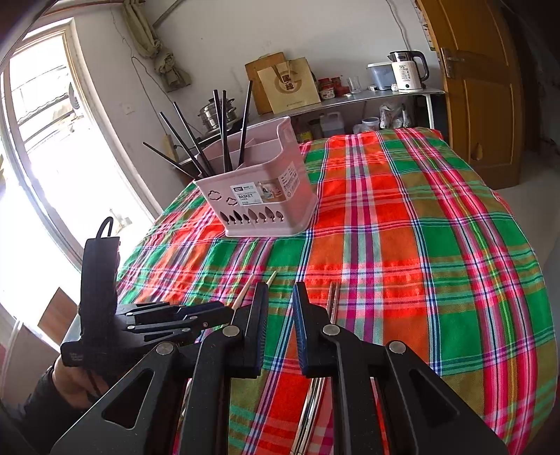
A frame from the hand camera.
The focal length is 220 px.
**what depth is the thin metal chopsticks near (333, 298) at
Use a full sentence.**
From where the picture was taken, the thin metal chopsticks near (333, 298) are about 7.8 inches away.

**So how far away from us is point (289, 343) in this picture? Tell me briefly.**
Point (289, 343) has a depth from the camera of 7.1 inches.

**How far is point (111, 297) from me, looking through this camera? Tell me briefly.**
The image puts point (111, 297) at a depth of 4.6 inches.

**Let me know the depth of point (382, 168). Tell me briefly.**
The distance from the camera to point (382, 168) is 13.7 inches.

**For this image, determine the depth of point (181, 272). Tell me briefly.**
Point (181, 272) sits 12.9 inches from the camera.

